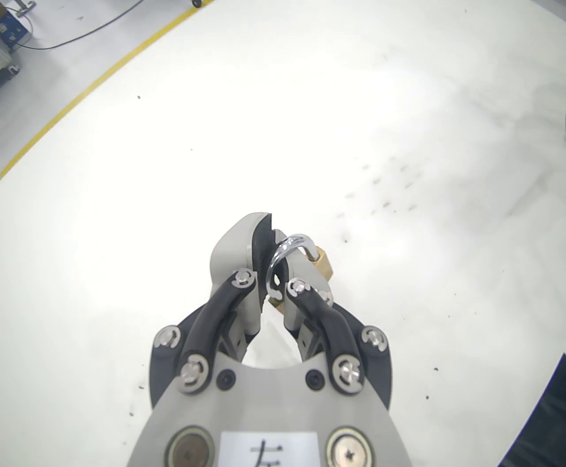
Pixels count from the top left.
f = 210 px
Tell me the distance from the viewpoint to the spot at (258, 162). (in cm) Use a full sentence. From the viewpoint of this photo, the spot at (258, 162) is 21.8 centimetres away.
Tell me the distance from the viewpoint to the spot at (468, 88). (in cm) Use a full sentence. From the viewpoint of this photo, the spot at (468, 88) is 22.1 centimetres away.
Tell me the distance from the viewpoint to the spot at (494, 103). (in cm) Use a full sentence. From the viewpoint of this photo, the spot at (494, 103) is 21.2 centimetres away.
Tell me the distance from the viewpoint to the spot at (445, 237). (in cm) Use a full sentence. From the viewpoint of this photo, the spot at (445, 237) is 18.1 centimetres away.
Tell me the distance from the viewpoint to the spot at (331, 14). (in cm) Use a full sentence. From the viewpoint of this photo, the spot at (331, 14) is 27.3 centimetres away.
